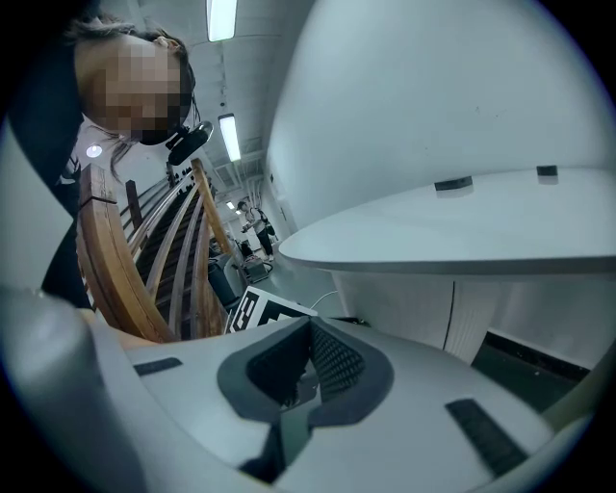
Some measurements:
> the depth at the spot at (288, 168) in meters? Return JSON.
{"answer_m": 1.96}
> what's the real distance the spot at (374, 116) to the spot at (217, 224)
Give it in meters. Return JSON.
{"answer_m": 2.51}
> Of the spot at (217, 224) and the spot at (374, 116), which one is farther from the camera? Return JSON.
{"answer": "spot at (217, 224)"}
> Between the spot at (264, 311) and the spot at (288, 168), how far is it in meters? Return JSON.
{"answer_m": 2.19}
